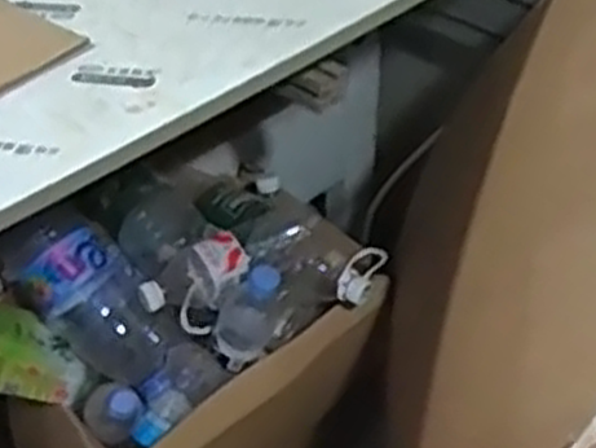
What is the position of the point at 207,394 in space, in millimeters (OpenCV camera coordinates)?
(-108, 203, 1184)

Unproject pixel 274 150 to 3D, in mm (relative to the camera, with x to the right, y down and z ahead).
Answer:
(-38, -116, 1585)

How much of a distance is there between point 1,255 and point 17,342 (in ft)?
0.45

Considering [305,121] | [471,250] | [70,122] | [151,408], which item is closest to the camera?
[70,122]

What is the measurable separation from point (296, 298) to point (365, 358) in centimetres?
21.2

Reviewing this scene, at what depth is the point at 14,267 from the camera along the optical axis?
4.001 ft

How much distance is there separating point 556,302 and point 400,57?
0.87 metres

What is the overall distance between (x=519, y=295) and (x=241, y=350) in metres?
0.43

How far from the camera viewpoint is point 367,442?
1.53m

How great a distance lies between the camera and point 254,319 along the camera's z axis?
1.21 metres

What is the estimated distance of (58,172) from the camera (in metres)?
0.83

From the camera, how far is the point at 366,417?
4.972ft

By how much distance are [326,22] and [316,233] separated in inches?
12.75

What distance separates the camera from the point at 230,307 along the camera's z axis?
119.2 cm

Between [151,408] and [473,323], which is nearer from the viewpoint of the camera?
[473,323]

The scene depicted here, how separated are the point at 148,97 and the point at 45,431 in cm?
63.7

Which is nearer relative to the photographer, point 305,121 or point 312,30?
point 312,30

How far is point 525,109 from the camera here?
1.05 m

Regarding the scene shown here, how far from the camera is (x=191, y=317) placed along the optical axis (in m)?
1.19

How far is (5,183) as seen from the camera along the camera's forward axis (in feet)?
2.67

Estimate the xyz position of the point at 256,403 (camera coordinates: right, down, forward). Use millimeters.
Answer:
(-50, 217, 1204)

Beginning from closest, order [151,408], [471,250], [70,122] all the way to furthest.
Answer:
[70,122]
[471,250]
[151,408]

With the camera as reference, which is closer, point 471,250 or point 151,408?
point 471,250
